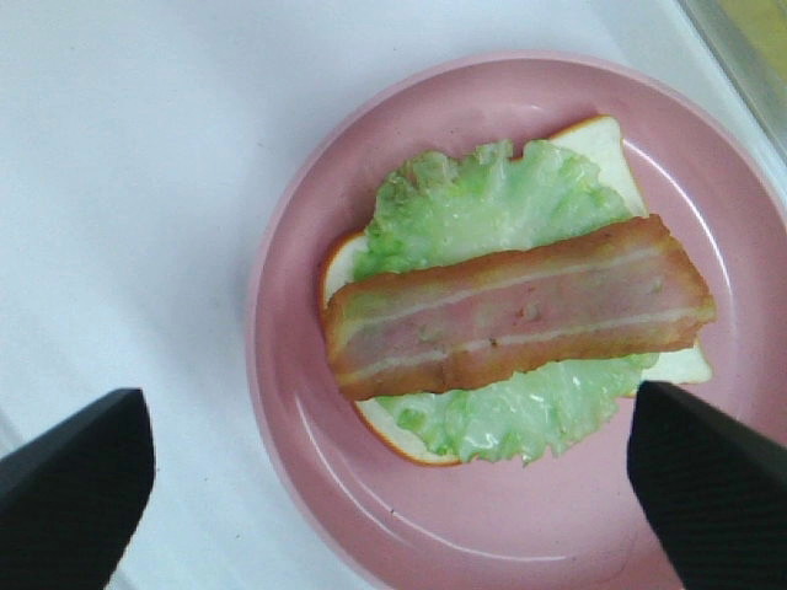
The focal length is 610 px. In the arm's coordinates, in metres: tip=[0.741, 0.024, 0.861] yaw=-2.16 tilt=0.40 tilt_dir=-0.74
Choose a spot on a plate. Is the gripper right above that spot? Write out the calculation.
Plate: at (553, 523)
Where the gripper would land: (367, 366)
Offset right in the picture ≈ 0.077 m
Offset up in the picture ≈ -0.064 m
Picture right, in the arm's axes = (cos(yaw), sin(yaw)) = (cos(-2.16), sin(-2.16)) = (-0.556, -0.831)
Picture up, in the arm's axes = (-sin(yaw), cos(yaw)) = (0.831, -0.556)
Move = offset right · picture right + offset up · picture up = 0.077 · (-0.556, -0.831) + (-0.064) · (0.831, -0.556) = (-0.096, -0.028) m
New position = tip + move = (0.741, 0.024) + (-0.096, -0.028) = (0.645, -0.004) m
Length of the move = √((-0.096)² + (-0.028)²) = 0.100 m
Lined up (within 0.02 m)? 0.100 ≥ 0.02, so no
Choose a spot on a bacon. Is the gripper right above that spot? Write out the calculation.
Bacon: at (612, 291)
Where the gripper would land: (367, 366)
Offset right in the picture ≈ 0.088 m
Offset up in the picture ≈ 0.028 m
Picture right, in the arm's axes = (cos(yaw), sin(yaw)) = (cos(-2.16), sin(-2.16)) = (-0.556, -0.831)
Picture up, in the arm's axes = (-sin(yaw), cos(yaw)) = (0.831, -0.556)
Move = offset right · picture right + offset up · picture up = 0.088 · (-0.556, -0.831) + 0.028 · (0.831, -0.556) = (-0.026, -0.089) m
New position = tip + move = (0.741, 0.024) + (-0.026, -0.089) = (0.715, -0.065) m
Length of the move = √((-0.026)² + (-0.089)²) = 0.093 m
Lined up (within 0.02 m)? 0.093 ≥ 0.02, so no
